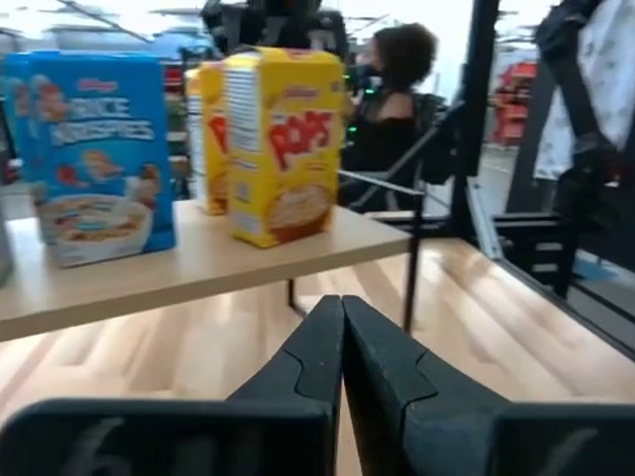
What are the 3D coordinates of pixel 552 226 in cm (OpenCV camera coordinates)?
(44.6, -2.1, 82.2)

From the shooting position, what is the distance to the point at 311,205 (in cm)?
31.7

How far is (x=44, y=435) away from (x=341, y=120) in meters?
0.298

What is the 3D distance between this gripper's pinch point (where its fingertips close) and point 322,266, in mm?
183

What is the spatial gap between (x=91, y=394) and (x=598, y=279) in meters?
3.419

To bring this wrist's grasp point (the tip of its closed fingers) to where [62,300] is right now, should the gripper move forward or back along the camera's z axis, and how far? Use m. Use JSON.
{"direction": "forward", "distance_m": 0.113}

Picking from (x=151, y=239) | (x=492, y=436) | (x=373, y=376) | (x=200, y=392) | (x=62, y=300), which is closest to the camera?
(x=492, y=436)

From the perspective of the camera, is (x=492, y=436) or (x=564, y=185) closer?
(x=492, y=436)

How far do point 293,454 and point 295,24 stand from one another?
478 mm

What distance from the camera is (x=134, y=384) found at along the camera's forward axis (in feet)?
1.257

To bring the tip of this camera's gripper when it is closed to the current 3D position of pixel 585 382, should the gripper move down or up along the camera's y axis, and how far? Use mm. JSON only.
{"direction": "down", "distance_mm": 115}

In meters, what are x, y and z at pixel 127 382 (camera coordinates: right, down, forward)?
(-0.174, 0.133, 0.385)

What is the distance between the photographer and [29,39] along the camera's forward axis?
4946 millimetres

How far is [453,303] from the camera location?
548 millimetres

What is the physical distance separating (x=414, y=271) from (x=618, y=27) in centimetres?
373.7

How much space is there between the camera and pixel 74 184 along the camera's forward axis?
0.248m

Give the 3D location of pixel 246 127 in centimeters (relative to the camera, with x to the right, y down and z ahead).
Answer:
(-4.6, -7.1, 27.6)

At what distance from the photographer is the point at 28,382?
38.1 centimetres

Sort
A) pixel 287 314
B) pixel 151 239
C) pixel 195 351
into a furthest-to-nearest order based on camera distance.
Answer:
pixel 287 314
pixel 195 351
pixel 151 239

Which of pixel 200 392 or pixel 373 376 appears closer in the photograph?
pixel 373 376

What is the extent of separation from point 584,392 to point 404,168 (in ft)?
1.451

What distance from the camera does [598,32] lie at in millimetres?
3224

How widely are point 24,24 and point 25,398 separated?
616.6 cm

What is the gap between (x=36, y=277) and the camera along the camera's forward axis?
0.817 ft

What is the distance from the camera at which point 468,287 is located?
1.959 feet

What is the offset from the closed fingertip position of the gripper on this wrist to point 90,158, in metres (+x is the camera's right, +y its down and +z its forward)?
(-0.142, -0.067, 0.140)

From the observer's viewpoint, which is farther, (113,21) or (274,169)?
(113,21)
